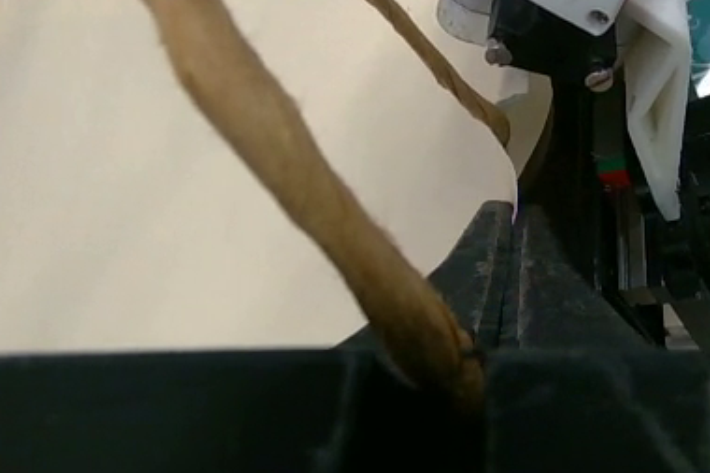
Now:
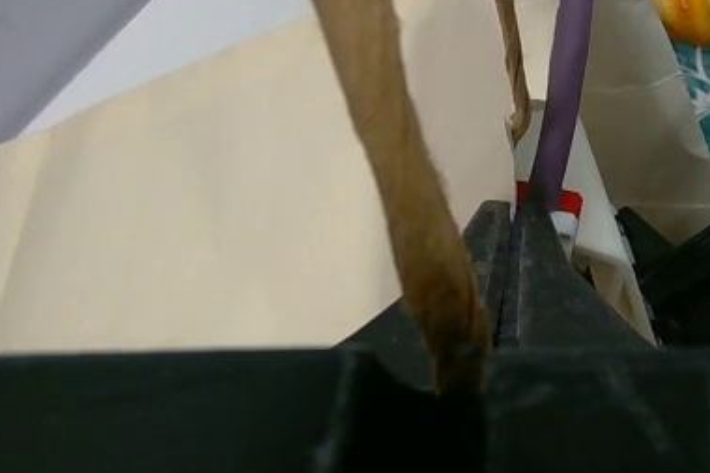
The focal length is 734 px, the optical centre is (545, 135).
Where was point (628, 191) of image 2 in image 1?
hidden
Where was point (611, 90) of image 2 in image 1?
out of view
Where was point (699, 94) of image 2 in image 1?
out of view
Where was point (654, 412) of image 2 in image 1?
on the gripper
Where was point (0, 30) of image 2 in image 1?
out of view
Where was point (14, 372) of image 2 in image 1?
on the gripper
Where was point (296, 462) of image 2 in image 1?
on the gripper
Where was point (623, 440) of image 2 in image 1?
on the gripper
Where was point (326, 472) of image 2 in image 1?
on the gripper
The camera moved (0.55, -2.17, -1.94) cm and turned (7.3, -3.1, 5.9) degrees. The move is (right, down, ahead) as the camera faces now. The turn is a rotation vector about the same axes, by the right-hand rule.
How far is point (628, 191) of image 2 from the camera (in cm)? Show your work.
Same point in image 1: hidden, so can't triangulate
Estimated depth: about 24.0 cm
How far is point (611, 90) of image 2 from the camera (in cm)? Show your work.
Same point in image 1: out of view, so can't triangulate
Estimated depth: about 21.2 cm
